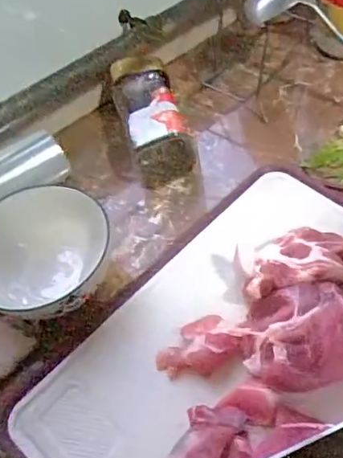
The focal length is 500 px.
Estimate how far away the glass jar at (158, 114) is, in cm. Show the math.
Edge pixels: (128, 57), (174, 180)
Real size ≈ 14.7 cm
Size in the image = √((174 − 128)² + (180 − 57)²) = 131 px
Distance from the camera = focal length × real size / size in the image = 500 × 14.7 / 131 = 56.1 cm
